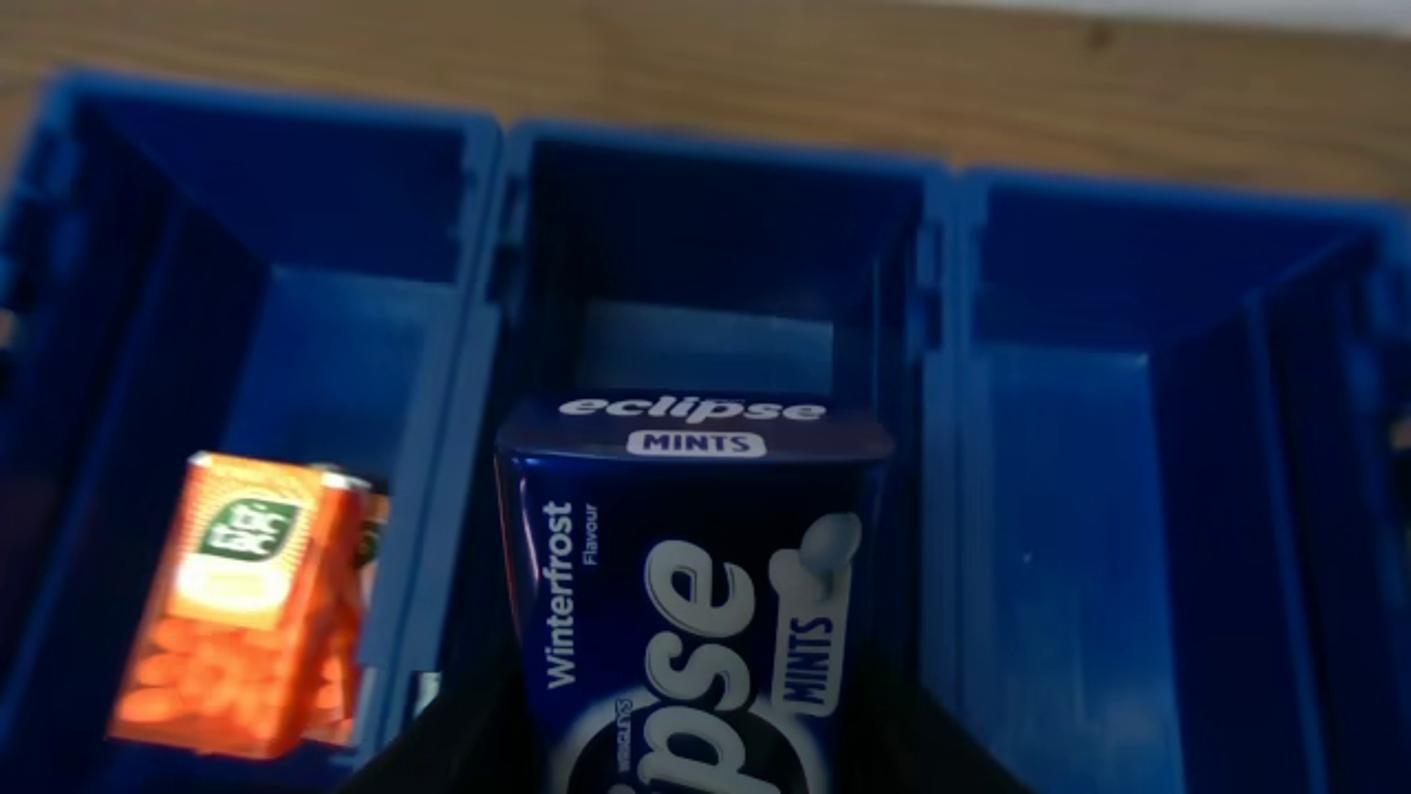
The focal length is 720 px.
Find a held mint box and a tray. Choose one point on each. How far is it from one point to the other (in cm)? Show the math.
Held mint box: at (702, 574), depth ≈ 6.7 cm
Tray: at (490, 331), depth ≈ 14.4 cm
Gap in the image plane ≈ 5.2 cm
Depth gap = 14.4 − 6.7 = 7.7 cm
Total distance = √(gap in the image plane² + depth gap²) = √(5.2² + 7.7²) = 9.3 cm
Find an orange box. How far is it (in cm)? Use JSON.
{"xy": [243, 596], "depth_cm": 16.1}
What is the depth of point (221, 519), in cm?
16.5
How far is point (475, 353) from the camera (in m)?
0.143
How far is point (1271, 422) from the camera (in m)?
0.180
